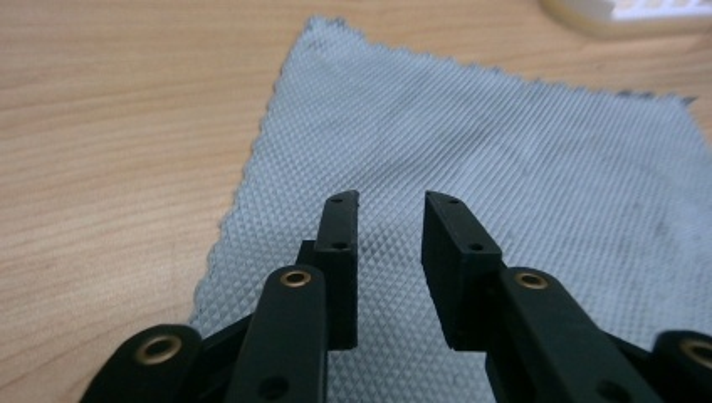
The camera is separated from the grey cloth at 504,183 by 17.2 cm.
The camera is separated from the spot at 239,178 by 16.0 cm.
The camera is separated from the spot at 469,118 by 18.6 cm.
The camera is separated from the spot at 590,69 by 23.3 cm.
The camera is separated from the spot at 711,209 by 17.5 cm.
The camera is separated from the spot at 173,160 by 15.9 cm.
